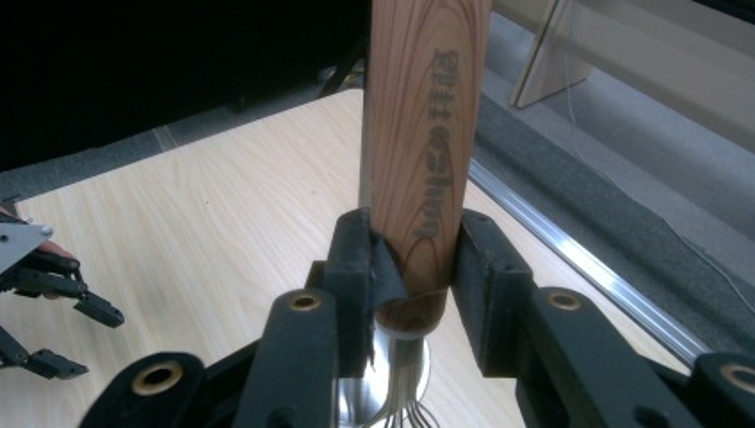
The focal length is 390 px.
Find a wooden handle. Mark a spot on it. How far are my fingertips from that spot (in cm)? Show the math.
Where the fingertips would meet: at (407, 236), depth ≈ 11.2 cm
Wooden handle: at (428, 115), depth ≈ 7.9 cm
Ahead = object depth − fingertip depth = 7.9 − 11.2 = -3.3 cm
Right of the fingertips ≈ 0.2 cm
Down from the fingertips ≈ -2.7 cm
Distance = √(ahead² + right² + down²) = √((-3.3)² + 0.2² + (-2.7)²) = 4.3 cm
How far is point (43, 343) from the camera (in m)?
0.386
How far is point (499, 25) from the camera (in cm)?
219.2
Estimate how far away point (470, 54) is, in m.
0.076
